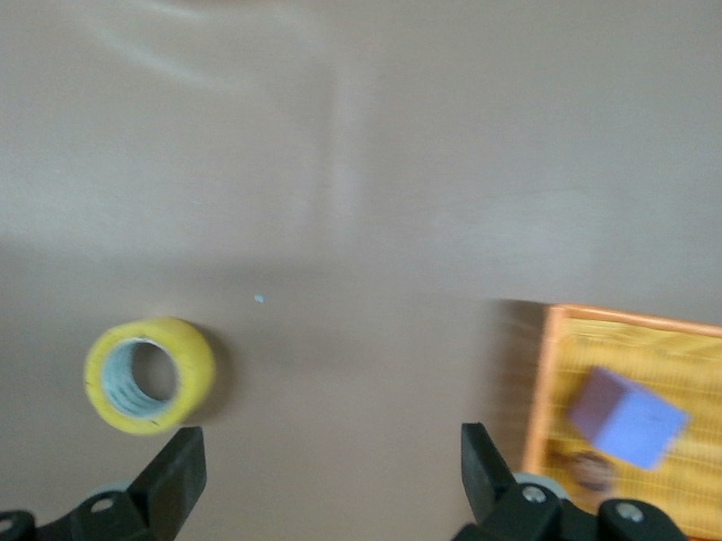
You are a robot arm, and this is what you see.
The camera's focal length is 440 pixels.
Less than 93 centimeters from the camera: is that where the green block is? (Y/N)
Can't see any green block.
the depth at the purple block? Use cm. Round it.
38
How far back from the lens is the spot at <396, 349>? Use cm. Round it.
46
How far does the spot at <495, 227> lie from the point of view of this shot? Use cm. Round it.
45
